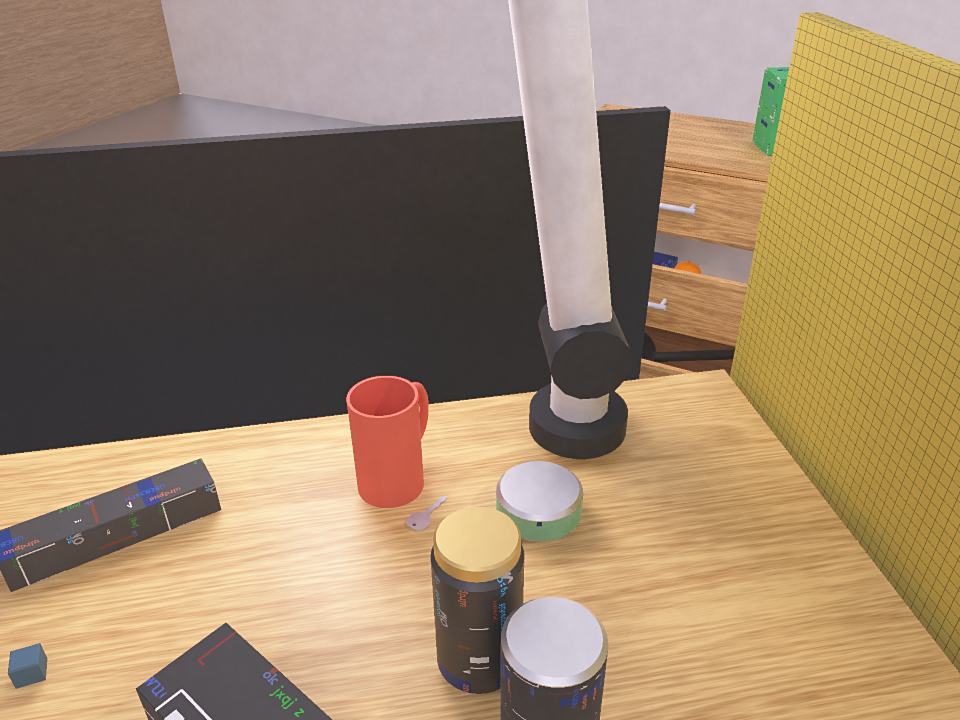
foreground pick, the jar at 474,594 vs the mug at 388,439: jar
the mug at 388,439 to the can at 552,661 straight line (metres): 0.295
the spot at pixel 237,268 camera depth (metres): 1.132
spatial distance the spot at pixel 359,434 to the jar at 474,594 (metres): 0.250
